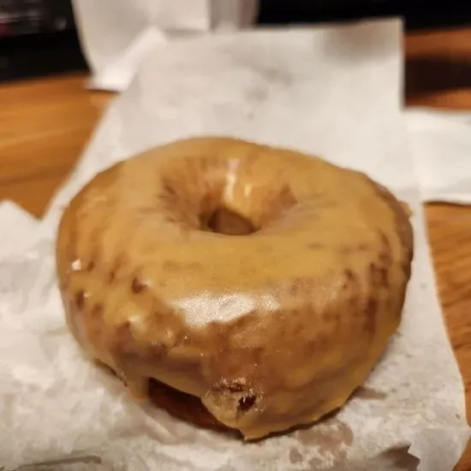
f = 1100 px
### What's the depth to the glazed doughnut at pixel [234, 281]? Use a full sentence.
In this image, the depth of the glazed doughnut at pixel [234, 281] is roughly 28.4 centimeters.

### The spot at pixel [371, 389] is how far from the camera? Use a full sentence.
Seen from the camera, the spot at pixel [371, 389] lies at a depth of 30.4 centimeters.

### How far off is the spot at pixel [163, 243] from whoever took this picture? Use a full sentence.
The spot at pixel [163, 243] lies at roughly 29.5 centimeters from the camera.

### Which has the lower depth value, the spot at pixel [244, 249] or the spot at pixel [241, 193]? Use a full sentence.
Out of the spot at pixel [244, 249] and the spot at pixel [241, 193], closest to the camera is the spot at pixel [244, 249].

### What is the true 3D distance from the glazed doughnut at pixel [234, 281] to the spot at pixel [244, 249]? Reply in plain English.
Straight-line distance, the glazed doughnut at pixel [234, 281] to the spot at pixel [244, 249]: 1.0 centimeters.

